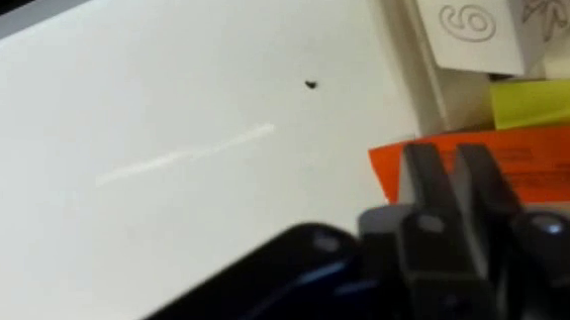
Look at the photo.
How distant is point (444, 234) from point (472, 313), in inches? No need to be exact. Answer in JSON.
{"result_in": 1}
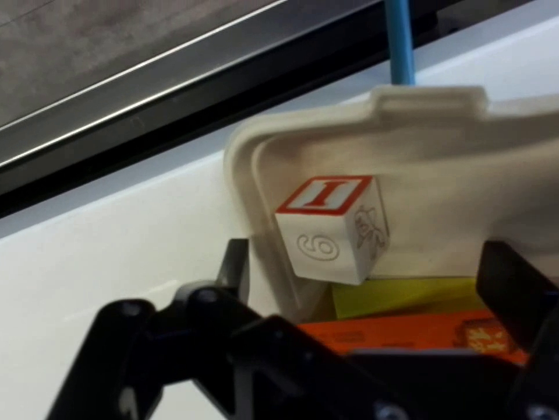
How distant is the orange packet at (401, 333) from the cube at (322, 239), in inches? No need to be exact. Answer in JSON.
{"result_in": 2}
